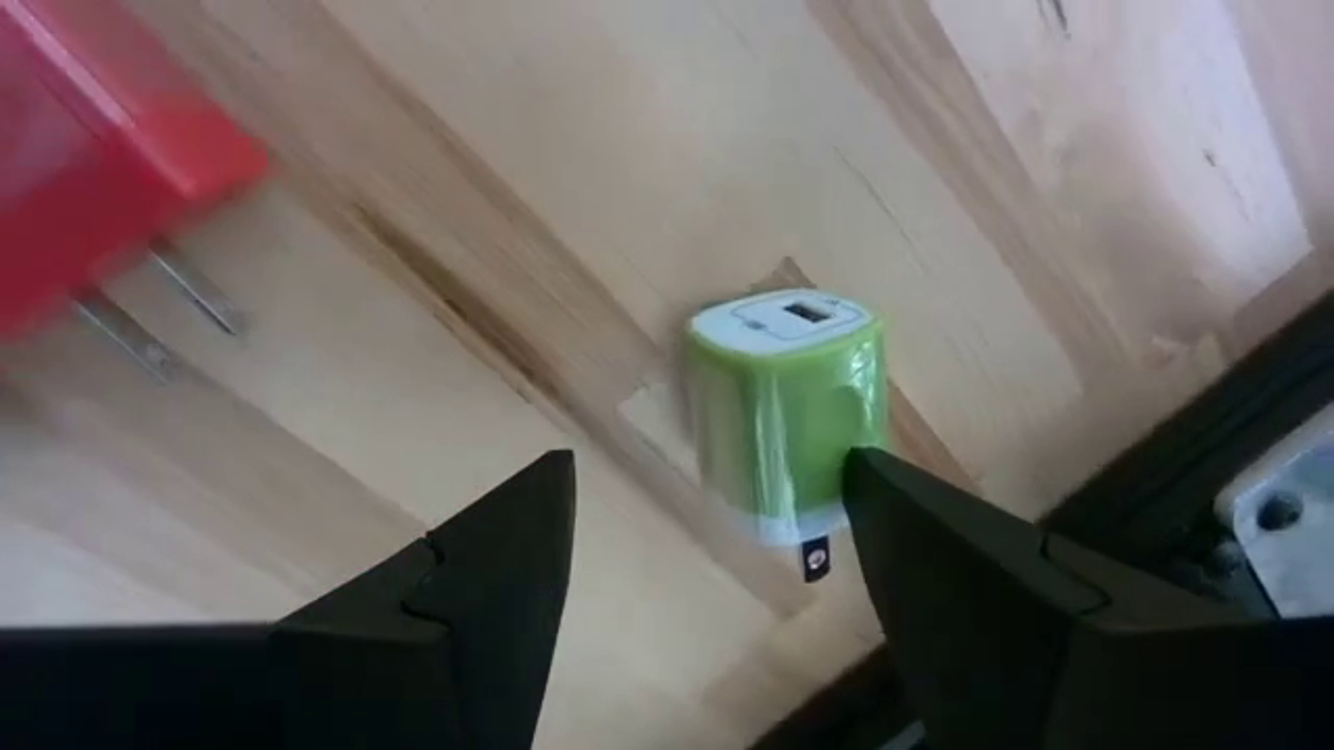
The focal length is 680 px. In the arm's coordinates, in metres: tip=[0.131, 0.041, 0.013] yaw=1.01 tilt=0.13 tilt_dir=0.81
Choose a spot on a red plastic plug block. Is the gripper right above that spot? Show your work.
Red plastic plug block: pixel (105, 188)
Where the gripper would land: (720, 463)
Gap right in the picture ~ -0.077 m
Gap up in the picture ~ 0.049 m
Picture right, in the arm's axes = (cos(yaw), sin(yaw)) = (cos(1.01), sin(1.01)) = (0.532, 0.847)
Picture up, in the arm's axes = (-sin(yaw), cos(yaw)) = (-0.847, 0.532)
Move = gap right * picture right + gap up * picture up = -0.077 * (0.532, 0.847) + 0.049 * (-0.847, 0.532) = (-0.082, -0.039) m
Target = tip + move = (0.131, 0.041) + (-0.082, -0.039) = (0.049, 0.002) m
Length of the move = sqrt((-0.082)**2 + (-0.039)**2) = 0.091 m
Lined up (within 0.02 m)? 0.091 >= 0.02, so no
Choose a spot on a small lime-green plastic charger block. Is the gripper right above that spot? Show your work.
Small lime-green plastic charger block: pixel (788, 426)
Where the gripper would land: (720, 463)
Gap right in the picture ~ 0.009 m
Gap up in the picture ~ 0.009 m
Picture right, in the arm's axes = (cos(yaw), sin(yaw)) = (cos(1.01), sin(1.01)) = (0.532, 0.847)
Picture up, in the arm's axes = (-sin(yaw), cos(yaw)) = (-0.847, 0.532)
Move = gap right * picture right + gap up * picture up = 0.009 * (0.532, 0.847) + 0.009 * (-0.847, 0.532) = (-0.003, 0.012) m
Target = tip + move = (0.131, 0.041) + (-0.003, 0.012) = (0.128, 0.053) m
Length of the move = sqrt((-0.003)**2 + 0.012**2) = 0.012 m
Lined up (within 0.02 m)? 0.012 < 0.02, so yes
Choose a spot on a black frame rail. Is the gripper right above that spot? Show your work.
Black frame rail: pixel (1222, 451)
Where the gripper would land: (720, 463)
Gap right in the picture ~ 0.114 m
Gap up in the picture ~ -0.012 m
Picture right, in the arm's axes = (cos(yaw), sin(yaw)) = (cos(1.01), sin(1.01)) = (0.532, 0.847)
Picture up, in the arm's axes = (-sin(yaw), cos(yaw)) = (-0.847, 0.532)
Move = gap right * picture right + gap up * picture up = 0.114 * (0.532, 0.847) + (-0.012) * (-0.847, 0.532) = (0.071, 0.090) m
Target = tip + move = (0.131, 0.041) + (0.071, 0.090) = (0.202, 0.131) m
Length of the move = sqrt(0.071**2 + 0.090**2) = 0.115 m
Lined up (within 0.02 m)? 0.115 >= 0.02, so no
